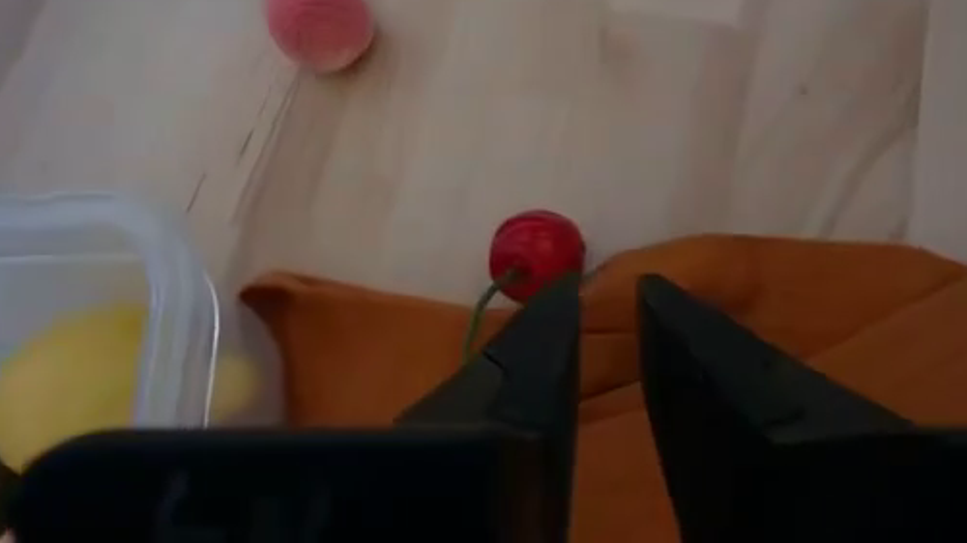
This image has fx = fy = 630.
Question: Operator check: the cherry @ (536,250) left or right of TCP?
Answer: Left.

